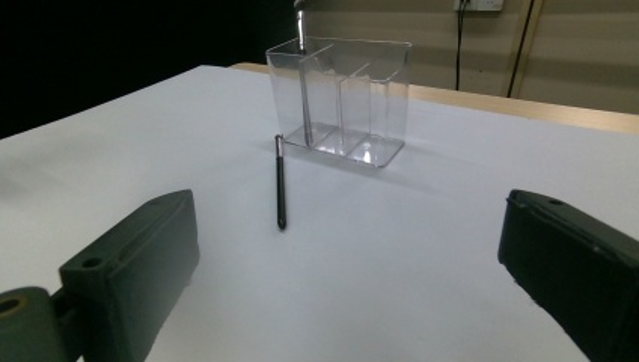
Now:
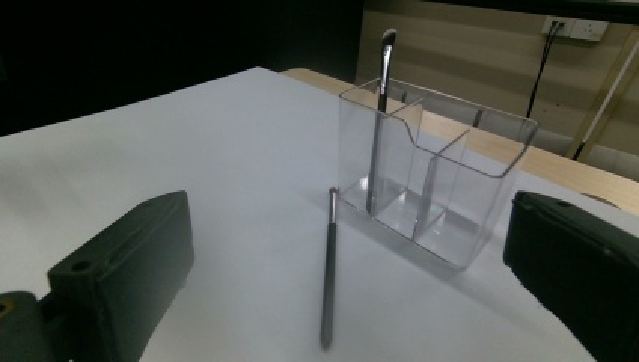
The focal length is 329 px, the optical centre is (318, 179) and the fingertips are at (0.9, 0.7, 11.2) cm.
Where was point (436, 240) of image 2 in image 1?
[363, 154]
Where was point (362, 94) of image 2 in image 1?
[285, 50]
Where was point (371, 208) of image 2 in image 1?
[309, 139]
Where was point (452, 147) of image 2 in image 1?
[359, 75]
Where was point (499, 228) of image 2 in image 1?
[412, 140]
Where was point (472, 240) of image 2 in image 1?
[389, 148]
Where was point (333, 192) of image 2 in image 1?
[278, 138]
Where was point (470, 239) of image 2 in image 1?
[388, 148]
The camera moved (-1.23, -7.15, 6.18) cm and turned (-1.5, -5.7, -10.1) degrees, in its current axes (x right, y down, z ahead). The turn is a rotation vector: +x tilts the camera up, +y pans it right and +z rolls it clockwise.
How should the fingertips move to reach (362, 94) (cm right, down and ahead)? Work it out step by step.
Match in image 1: (285, 50)
Lens distortion: small
Without the rotation = (285, 50) rotated by (1.5, 5.7, 10.1) degrees = (342, 39)
Disparity in y = 39 - 94 = -55 px
Pixels from centre = 39 - 179 = -140 px
Depth = (focal length * move down - pixels from centre * move ahead) / disparity = (329 * (-7.15) - (-140) * 6.18) / (-55) = (-2352.35 - (-865.2)) / (-55) = -1487.15 / (-55) = 27.0 cm
Right of the camera = (x - centre x) * depth / focal length = (362 - 318) * 27.0 / 329 = 3.6 cm
Down from the camera = (y - centre y) * depth / focal length = (94 - 179) * 27.0 / 329 = -7.0 cm
Offset = (right, down, depth) - fingertips = (3.6, -7.0, 27.0) - (0.9, 0.7, 11.2) = (2.7, -7.7, 15.8) cm
Would the fingertips close on that exact spot? no
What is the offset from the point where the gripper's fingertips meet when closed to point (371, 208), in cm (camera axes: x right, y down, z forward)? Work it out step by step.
Match in image 1: (309, 139)
Lens distortion: small
Without the rotation = (309, 139) rotated by (1.5, 5.7, 10.1) degrees = (350, 132)
Disparity in y = 132 - 208 = -76 px
Pixels from centre = 132 - 179 = -47 px
Depth = (focal length * move down - pixels from centre * move ahead) / disparity = (329 * (-7.15) - (-47) * 6.18) / (-76) = (-2352.35 - (-290.46)) / (-76) = -2061.89 / (-76) = 27.1 cm
Right of the camera = (x - centre x) * depth / focal length = (371 - 318) * 27.1 / 329 = 4.4 cm
Down from the camera = (y - centre y) * depth / focal length = (208 - 179) * 27.1 / 329 = 2.4 cm
Offset = (right, down, depth) - fingertips = (4.4, 2.4, 27.1) - (0.9, 0.7, 11.2) = (3.5, 1.7, 15.9) cm
Would the fingertips close on that exact spot? no
